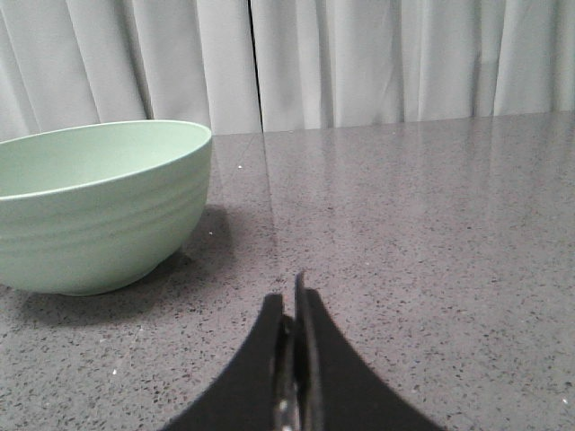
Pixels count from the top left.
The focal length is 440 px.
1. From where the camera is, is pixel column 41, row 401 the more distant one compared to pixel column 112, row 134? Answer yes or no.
no
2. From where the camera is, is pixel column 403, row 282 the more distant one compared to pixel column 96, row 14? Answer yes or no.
no
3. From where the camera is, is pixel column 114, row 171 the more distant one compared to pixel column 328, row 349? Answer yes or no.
yes
